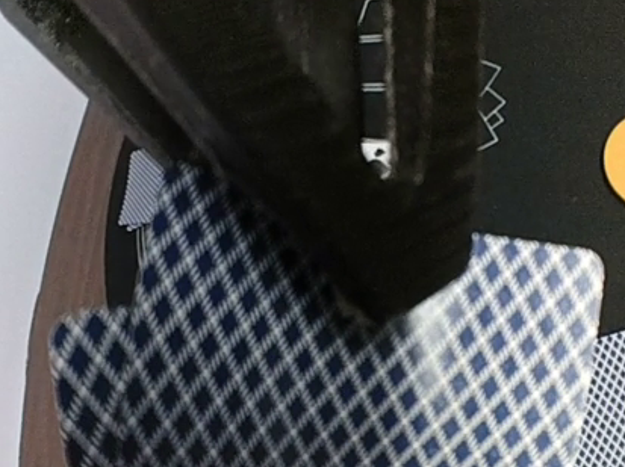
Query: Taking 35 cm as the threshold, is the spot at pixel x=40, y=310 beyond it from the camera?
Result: yes
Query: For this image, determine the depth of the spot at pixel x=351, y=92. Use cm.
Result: 8.6 cm
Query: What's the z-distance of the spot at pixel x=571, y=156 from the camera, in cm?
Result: 21.0 cm
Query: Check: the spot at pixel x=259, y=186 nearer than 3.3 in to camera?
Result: yes
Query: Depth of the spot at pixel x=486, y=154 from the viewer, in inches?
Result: 9.3 in
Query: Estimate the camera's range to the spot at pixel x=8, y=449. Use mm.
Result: 423 mm
